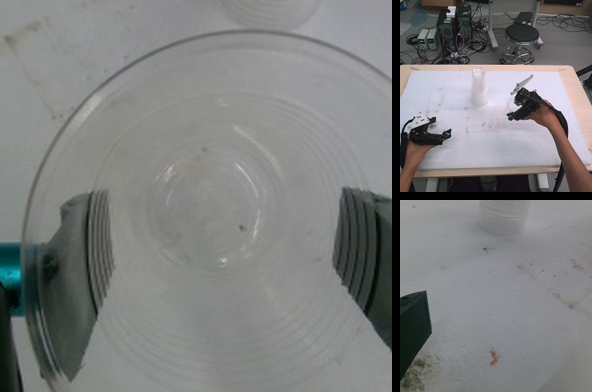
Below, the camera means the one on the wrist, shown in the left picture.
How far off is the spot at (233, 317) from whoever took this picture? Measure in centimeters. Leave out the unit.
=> 14.2
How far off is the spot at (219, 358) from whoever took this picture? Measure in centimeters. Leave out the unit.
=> 13.9
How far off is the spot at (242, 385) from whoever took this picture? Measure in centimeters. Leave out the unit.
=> 13.7
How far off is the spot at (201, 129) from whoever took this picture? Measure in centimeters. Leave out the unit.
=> 15.6
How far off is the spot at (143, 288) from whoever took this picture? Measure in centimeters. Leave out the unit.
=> 14.1
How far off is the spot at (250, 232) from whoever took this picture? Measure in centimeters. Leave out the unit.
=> 14.7
